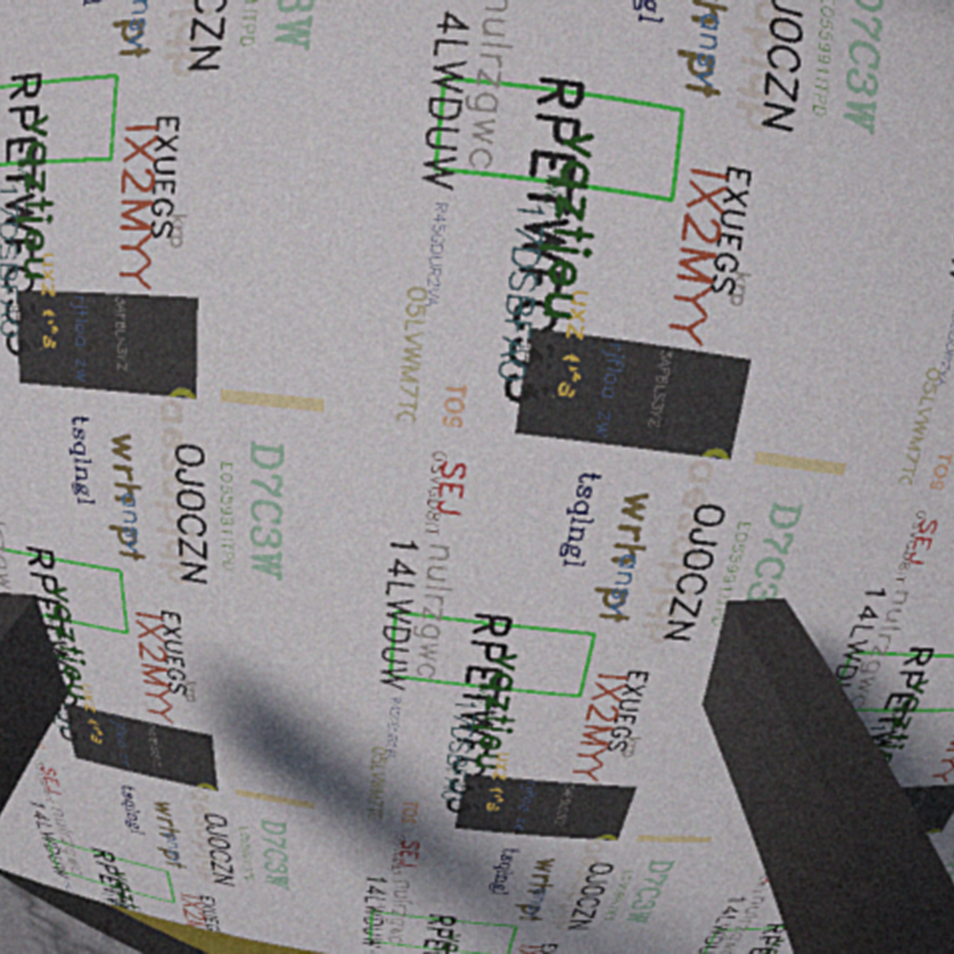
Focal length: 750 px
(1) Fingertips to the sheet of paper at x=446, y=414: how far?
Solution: 34 millimeters
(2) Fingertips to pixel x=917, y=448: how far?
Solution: 85 millimeters
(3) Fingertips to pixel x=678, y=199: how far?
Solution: 71 millimeters
